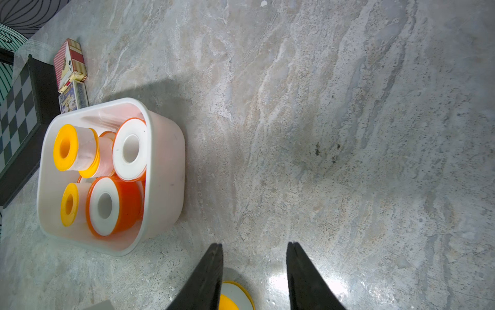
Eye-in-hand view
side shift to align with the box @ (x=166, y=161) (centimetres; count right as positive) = -9.6
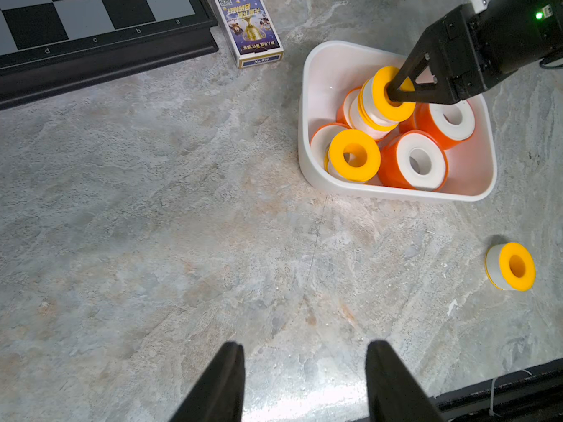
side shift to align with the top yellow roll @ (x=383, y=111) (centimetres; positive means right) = 8.8
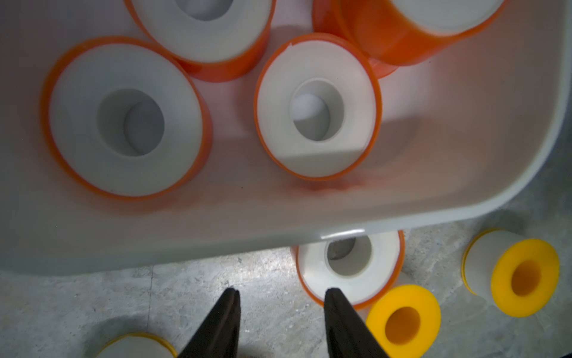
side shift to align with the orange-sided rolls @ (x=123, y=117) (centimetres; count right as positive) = -9.1
